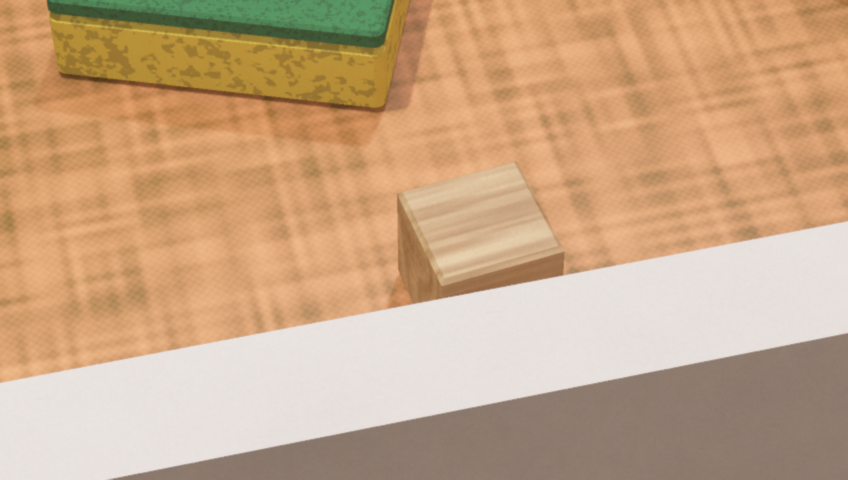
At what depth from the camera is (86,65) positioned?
636 millimetres

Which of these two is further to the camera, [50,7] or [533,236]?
[50,7]

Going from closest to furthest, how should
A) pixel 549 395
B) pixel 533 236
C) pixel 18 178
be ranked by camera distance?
pixel 549 395 → pixel 533 236 → pixel 18 178

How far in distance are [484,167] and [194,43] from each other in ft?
0.264

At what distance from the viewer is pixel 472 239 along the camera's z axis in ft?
1.850

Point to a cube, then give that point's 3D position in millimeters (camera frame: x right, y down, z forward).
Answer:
(474,235), at (12, -1, 565)

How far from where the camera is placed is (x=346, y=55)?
61.8cm

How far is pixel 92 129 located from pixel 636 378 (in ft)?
1.016

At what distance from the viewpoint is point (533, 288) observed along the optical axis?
13.99 inches

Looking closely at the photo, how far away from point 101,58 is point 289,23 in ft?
0.176

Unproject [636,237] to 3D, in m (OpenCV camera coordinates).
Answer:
(0.052, -0.001, 0.604)

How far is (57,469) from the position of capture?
0.334 m

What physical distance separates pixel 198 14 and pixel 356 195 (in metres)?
0.061

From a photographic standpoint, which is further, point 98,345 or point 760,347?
point 98,345

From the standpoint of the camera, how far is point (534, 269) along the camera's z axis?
564 millimetres

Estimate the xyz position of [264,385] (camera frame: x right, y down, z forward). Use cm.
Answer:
(-2.2, 2.0, 34.4)

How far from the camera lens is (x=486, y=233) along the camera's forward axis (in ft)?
1.854

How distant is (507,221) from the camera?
56.8 cm
